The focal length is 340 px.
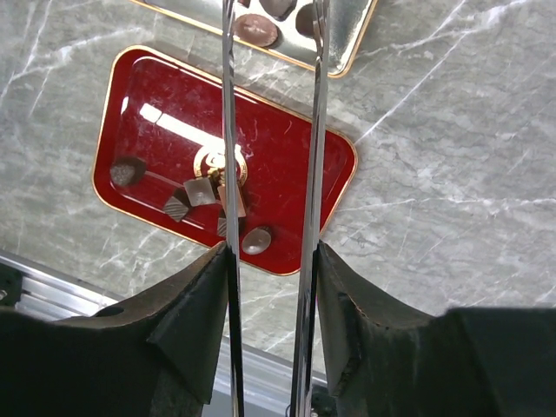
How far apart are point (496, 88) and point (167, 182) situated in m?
0.327

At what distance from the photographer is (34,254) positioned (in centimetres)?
42.2

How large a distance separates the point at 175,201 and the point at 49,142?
152mm

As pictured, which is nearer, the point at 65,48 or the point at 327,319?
the point at 327,319

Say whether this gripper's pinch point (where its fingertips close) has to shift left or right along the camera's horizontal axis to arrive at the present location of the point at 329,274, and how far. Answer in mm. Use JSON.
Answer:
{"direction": "right", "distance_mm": 19}

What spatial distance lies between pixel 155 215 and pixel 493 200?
35.0 cm

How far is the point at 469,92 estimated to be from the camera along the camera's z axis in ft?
0.988

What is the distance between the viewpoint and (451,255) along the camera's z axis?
366 mm

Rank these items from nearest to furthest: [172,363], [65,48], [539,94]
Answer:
[172,363] < [539,94] < [65,48]

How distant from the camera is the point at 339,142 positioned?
32.5 cm

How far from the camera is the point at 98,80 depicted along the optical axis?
0.329 m

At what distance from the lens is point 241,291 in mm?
412

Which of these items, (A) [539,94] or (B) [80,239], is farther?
(B) [80,239]

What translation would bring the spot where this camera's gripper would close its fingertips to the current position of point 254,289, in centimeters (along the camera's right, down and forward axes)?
(-3.1, 8.1, 26.0)

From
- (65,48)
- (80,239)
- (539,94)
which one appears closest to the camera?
(539,94)

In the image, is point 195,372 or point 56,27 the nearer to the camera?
point 195,372

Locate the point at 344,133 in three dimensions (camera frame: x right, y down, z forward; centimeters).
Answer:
(5.7, -7.0, 32.5)

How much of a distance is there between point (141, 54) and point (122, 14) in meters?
0.040

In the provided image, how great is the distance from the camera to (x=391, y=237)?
365mm

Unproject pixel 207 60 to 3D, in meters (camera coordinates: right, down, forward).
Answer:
(-0.071, -0.134, 0.312)

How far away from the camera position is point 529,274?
0.366m

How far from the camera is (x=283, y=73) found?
1.018 feet

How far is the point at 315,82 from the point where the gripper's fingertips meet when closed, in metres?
0.202

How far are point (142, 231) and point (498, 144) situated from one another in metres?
0.382

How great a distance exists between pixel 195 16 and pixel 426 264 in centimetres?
33.7

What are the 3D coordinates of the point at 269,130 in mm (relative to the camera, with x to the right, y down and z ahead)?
(-14, -73, 330)

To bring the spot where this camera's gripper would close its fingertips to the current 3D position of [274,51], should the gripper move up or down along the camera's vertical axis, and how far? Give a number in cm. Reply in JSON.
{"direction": "up", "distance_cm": 15.2}
